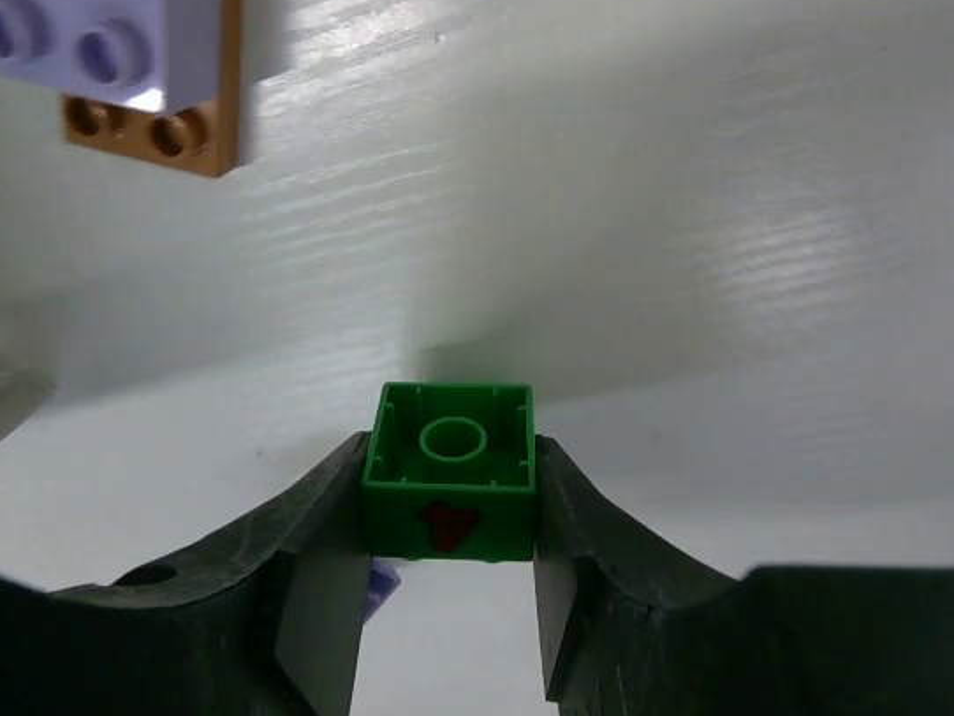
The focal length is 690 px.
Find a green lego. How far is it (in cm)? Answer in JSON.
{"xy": [451, 456], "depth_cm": 14.2}
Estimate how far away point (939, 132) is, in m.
0.119
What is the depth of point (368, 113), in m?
0.129
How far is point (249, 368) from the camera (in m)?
0.162
